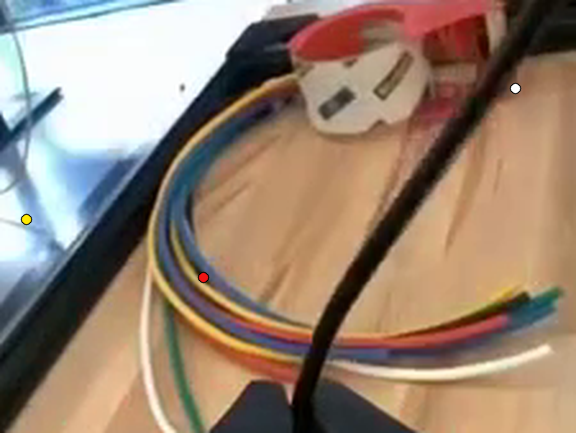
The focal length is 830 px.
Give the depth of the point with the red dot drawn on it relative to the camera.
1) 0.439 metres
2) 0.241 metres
1) 0.439 metres
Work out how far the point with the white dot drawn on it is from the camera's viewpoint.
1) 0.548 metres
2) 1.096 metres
1) 0.548 metres
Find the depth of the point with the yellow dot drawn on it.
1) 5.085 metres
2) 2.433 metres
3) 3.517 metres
2) 2.433 metres
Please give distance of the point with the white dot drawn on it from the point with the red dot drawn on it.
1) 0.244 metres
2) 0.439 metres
1) 0.244 metres
